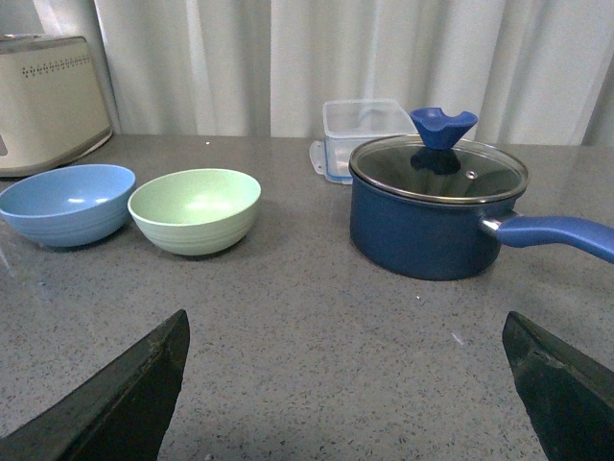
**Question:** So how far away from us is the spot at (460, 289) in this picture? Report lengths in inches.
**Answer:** 13.5 in

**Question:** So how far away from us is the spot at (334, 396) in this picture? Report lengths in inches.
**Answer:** 9.9 in

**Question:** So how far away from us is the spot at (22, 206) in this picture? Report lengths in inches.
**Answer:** 16.1 in

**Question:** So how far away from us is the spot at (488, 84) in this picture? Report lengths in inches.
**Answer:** 26.9 in

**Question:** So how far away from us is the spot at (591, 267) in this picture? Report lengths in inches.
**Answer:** 14.6 in

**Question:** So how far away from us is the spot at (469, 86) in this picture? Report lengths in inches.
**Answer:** 26.1 in

